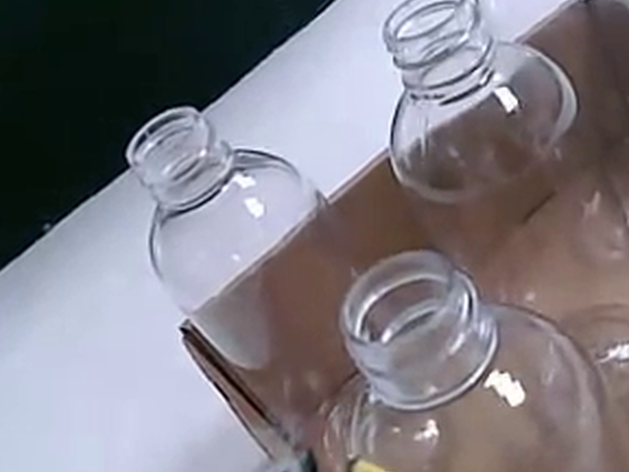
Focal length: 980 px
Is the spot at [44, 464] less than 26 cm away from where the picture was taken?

No

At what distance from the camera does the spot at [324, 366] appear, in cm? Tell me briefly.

Along the camera's viewing axis, the spot at [324, 366] is 29 cm out.

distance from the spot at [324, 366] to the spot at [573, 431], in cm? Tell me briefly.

Between the spot at [324, 366] and the spot at [573, 431], the distance is 13 cm.

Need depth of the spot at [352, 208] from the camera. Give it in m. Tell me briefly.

The distance between the lens and the spot at [352, 208] is 0.29 m.

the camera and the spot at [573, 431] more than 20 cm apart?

No

